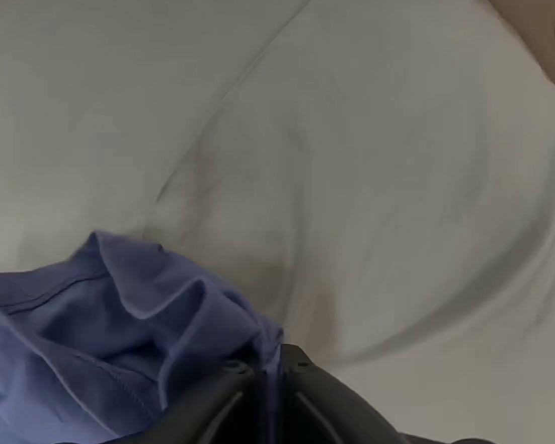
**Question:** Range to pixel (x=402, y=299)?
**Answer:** 115 millimetres.

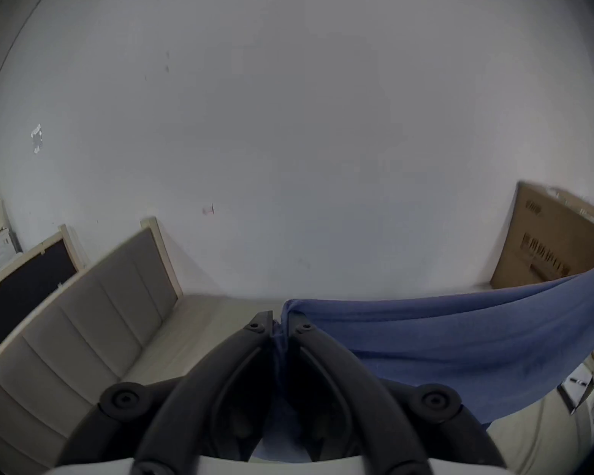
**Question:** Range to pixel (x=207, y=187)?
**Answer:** 681 millimetres.

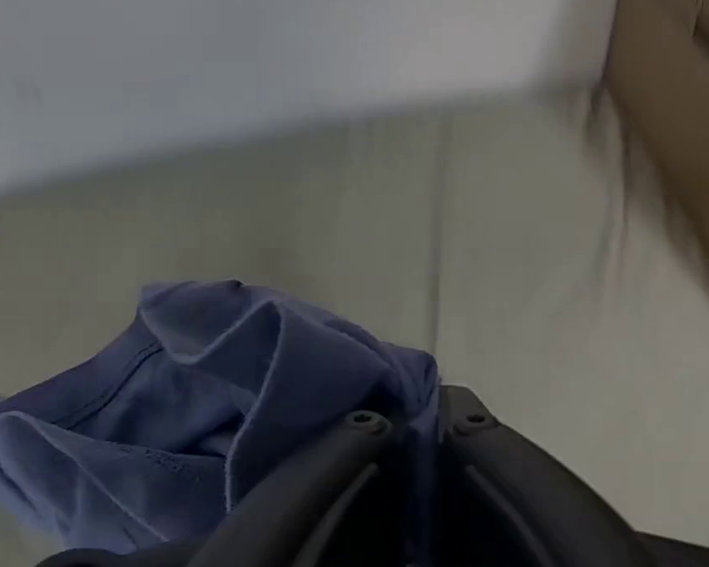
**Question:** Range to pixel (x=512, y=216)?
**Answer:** 523 millimetres.

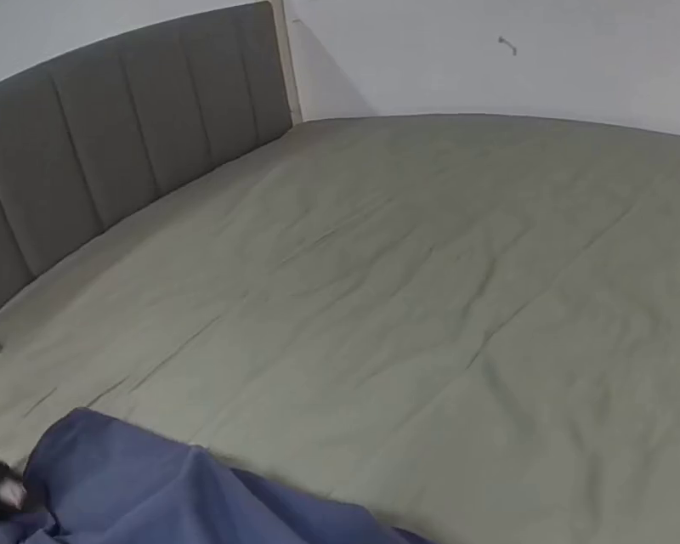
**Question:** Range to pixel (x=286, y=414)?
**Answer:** 334 millimetres.

